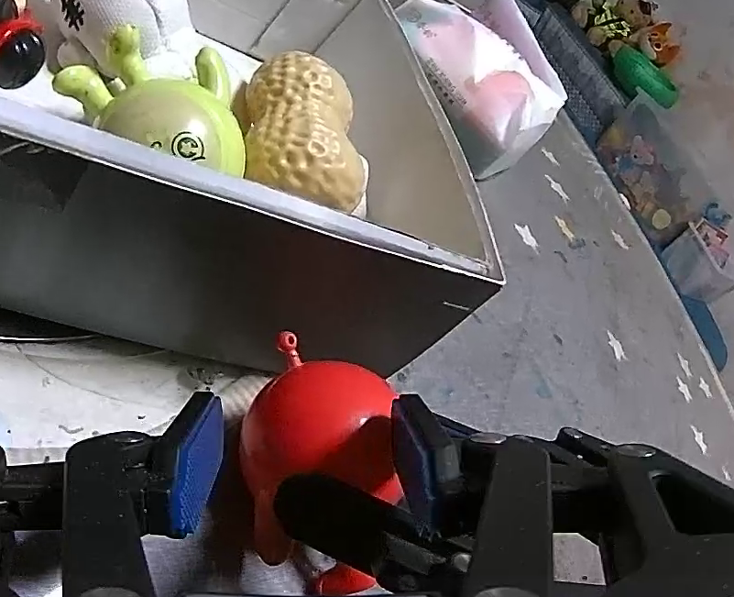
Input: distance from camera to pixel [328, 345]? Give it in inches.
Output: Roughly 8.4 in.
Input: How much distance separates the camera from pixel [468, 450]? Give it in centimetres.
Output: It's about 11.5 cm away.
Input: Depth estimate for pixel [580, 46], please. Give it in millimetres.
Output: Depth: 2136 mm.
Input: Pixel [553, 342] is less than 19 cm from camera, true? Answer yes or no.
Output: No
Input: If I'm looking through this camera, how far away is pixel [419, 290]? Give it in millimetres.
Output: I'd say 198 mm.
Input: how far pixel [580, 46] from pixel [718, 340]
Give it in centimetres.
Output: About 107.2 cm, straight-line.
